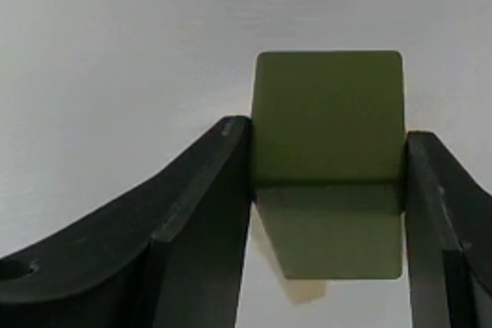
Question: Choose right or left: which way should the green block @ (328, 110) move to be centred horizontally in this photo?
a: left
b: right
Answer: a: left

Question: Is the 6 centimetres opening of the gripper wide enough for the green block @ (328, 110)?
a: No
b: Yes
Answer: b: Yes

